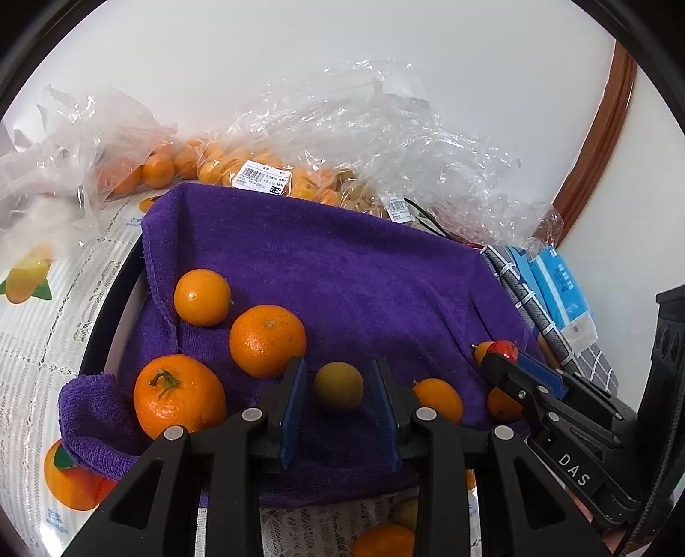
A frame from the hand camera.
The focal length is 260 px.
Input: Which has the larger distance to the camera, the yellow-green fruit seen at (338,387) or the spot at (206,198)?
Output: The spot at (206,198) is further away.
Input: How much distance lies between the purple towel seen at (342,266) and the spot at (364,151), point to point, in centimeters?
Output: It comes to 18.0 centimeters.
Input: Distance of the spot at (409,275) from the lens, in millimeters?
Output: That's 245 millimeters.
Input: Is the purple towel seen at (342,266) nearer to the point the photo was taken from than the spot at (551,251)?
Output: Yes.
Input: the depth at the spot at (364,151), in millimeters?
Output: I'd say 300 millimeters.
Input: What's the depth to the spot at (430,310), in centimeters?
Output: Roughly 22.2 centimeters.
